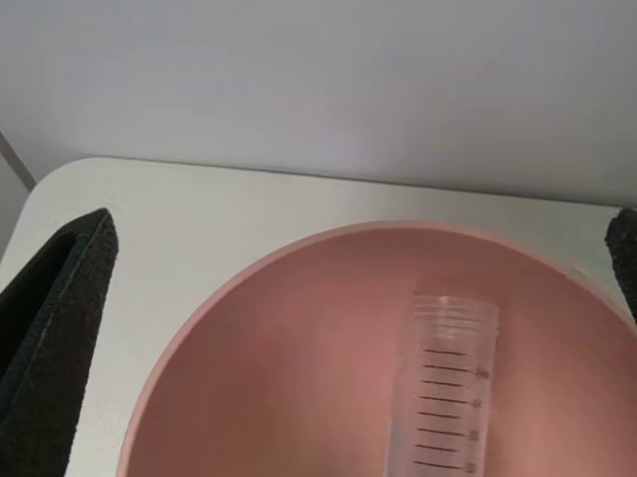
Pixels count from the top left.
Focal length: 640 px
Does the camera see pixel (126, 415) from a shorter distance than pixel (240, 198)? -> Yes.
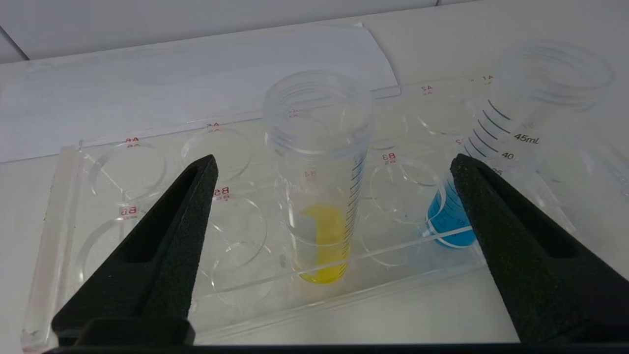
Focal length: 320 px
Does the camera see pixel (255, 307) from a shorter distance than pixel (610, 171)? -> Yes.
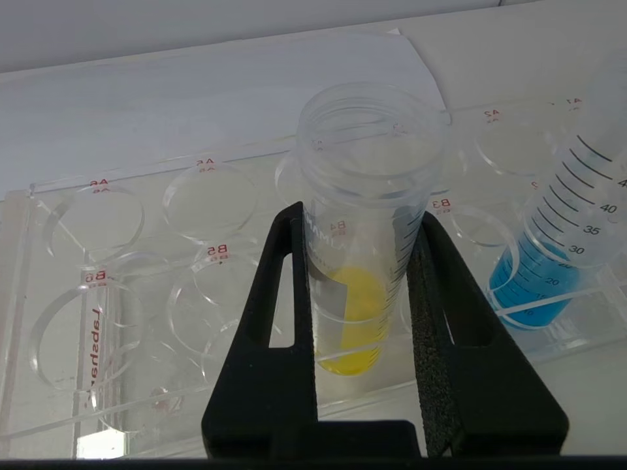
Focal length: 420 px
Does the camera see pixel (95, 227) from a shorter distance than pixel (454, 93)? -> Yes.
